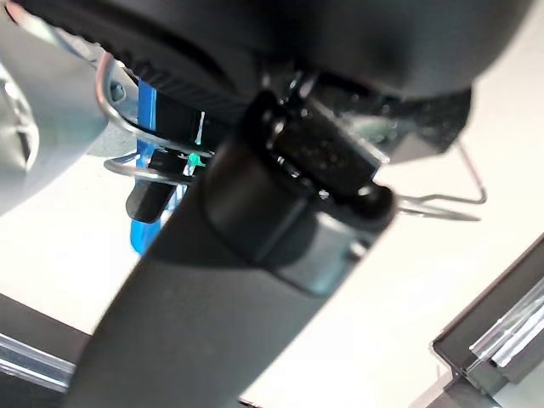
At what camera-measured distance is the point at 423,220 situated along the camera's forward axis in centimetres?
78.3

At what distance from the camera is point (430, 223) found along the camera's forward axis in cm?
79.5

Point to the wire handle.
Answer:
[128,127]

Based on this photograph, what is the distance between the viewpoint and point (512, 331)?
34.01 inches
